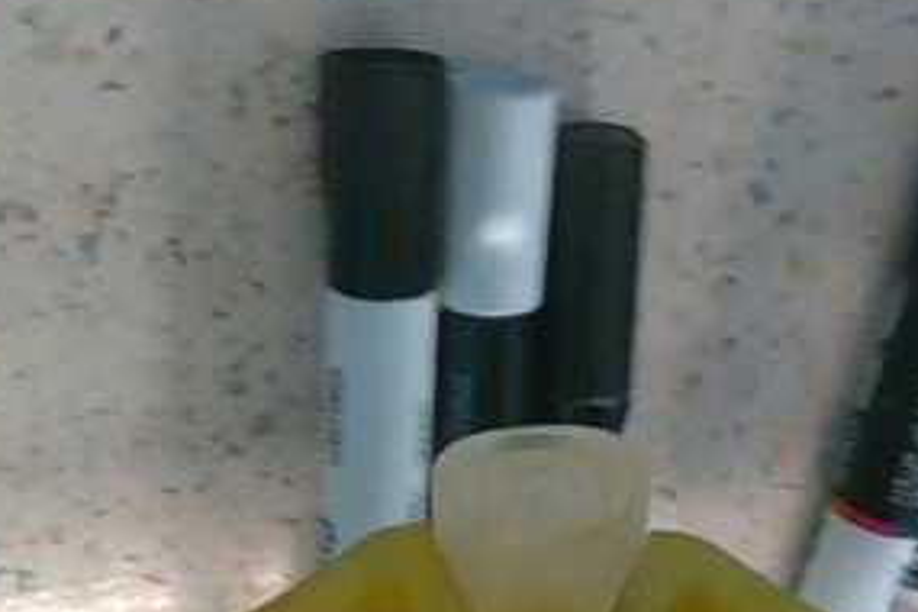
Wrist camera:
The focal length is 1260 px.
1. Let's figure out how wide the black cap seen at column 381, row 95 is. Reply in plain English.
Maybe 1.6 centimeters.
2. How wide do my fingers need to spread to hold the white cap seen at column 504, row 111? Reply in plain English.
I'd say 1.4 centimeters.
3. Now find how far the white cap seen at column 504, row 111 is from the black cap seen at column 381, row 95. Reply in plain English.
1.7 centimeters
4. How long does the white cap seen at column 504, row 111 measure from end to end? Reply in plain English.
It's 3.3 centimeters long.
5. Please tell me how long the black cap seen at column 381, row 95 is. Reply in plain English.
Roughly 3.2 centimeters.
